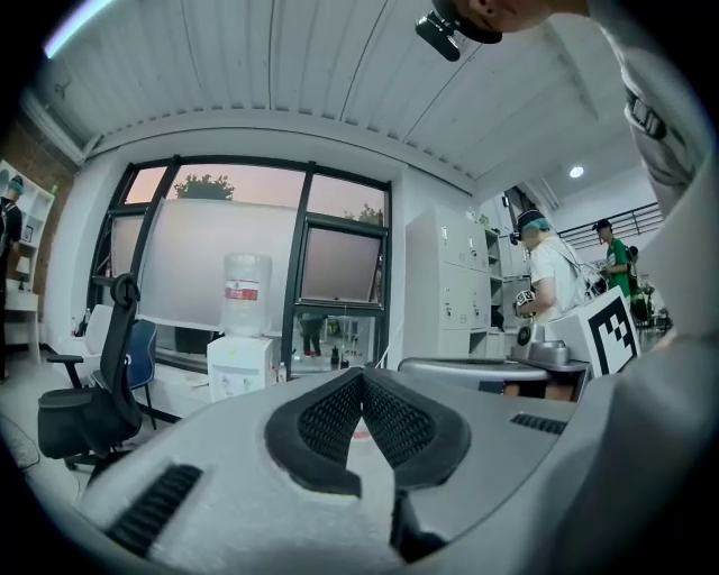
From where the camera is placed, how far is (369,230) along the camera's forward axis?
5.584 ft

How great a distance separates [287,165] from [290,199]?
1.465ft

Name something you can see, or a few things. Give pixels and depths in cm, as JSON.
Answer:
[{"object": "dispenser", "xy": [240, 357], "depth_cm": 68.8}]

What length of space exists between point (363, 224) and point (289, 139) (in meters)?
1.15

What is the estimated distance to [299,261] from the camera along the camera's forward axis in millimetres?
1453

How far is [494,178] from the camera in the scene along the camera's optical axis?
1689 millimetres

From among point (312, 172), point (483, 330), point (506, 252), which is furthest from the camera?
point (312, 172)

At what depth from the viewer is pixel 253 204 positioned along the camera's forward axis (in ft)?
4.66

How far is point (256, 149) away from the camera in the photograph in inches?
53.20

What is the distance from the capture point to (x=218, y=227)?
1.30 m

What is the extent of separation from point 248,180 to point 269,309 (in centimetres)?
151.2

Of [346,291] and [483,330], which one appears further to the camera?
[346,291]

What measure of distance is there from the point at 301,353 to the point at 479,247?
1.89 metres

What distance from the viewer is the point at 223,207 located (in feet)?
4.34

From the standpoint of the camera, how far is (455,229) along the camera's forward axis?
1.15 meters

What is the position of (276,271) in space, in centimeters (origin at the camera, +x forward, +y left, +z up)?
(142.5, 73.6, 12.4)

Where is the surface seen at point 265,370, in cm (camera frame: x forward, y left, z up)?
(75.0, 47.9, -43.6)

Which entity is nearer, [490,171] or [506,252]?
[506,252]
